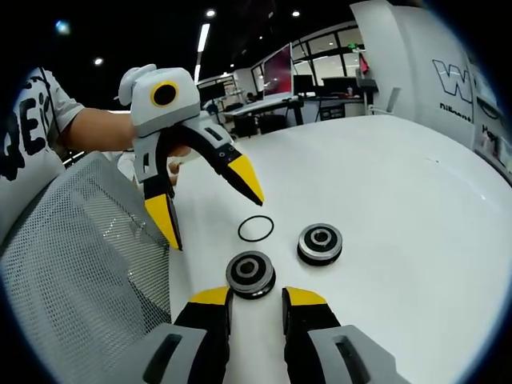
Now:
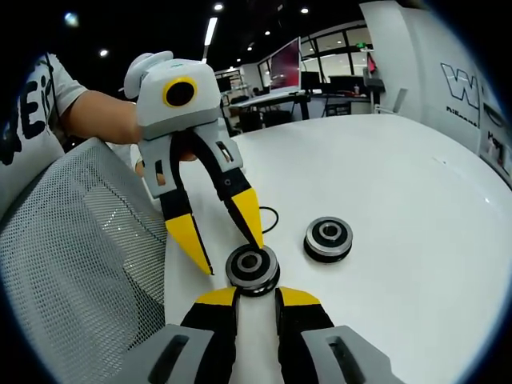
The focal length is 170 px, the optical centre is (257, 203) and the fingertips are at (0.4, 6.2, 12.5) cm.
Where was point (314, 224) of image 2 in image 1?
[306, 231]
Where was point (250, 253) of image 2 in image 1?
[248, 260]
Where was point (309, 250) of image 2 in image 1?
[302, 255]
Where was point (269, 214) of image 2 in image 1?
[264, 223]
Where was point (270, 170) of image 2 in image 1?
[265, 179]
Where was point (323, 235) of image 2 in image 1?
[314, 241]
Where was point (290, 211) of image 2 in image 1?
[284, 219]
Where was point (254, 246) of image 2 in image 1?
[250, 254]
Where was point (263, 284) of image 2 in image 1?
[260, 287]
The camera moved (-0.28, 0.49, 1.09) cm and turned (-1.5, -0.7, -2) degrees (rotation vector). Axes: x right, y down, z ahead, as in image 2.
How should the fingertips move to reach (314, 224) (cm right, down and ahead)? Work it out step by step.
Match in image 1: (306, 231)
Lens distortion: small
With the camera's turn undone = (306, 231) rotated by (1.5, 0.7, 2) degrees = (307, 228)
Shift in x = 307 - 314 = -7 px, too small to triangulate
Depth ~ 14.6 cm
Right of the camera ~ 5.1 cm
Down from the camera ~ 1.8 cm
Offset = (right, down, depth) - fingertips = (5.1, 1.8, 14.6) - (0.4, 6.2, 12.5) = (4.7, -4.4, 2.1) cm
Would the fingertips close on that exact spot? no
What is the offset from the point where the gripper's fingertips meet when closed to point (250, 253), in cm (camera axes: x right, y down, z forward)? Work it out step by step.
Match in image 1: (248, 260)
Lens distortion: small
With the camera's turn undone = (248, 260) rotated by (1.5, 0.7, 2) degrees = (248, 255)
Shift in x = 248 - 250 = -2 px, too small to triangulate
Depth ~ 13.3 cm
Right of the camera = (x - centre x) * depth / focal length = (250 - 257) * 13.3 / 170 = -0.5 cm
Down from the camera = (y - centre y) * depth / focal length = (253 - 203) * 13.3 / 170 = 3.9 cm
Offset = (right, down, depth) - fingertips = (-0.5, 3.9, 13.3) - (0.4, 6.2, 12.5) = (-0.9, -2.3, 0.8) cm
Would the fingertips close on that exact spot? no
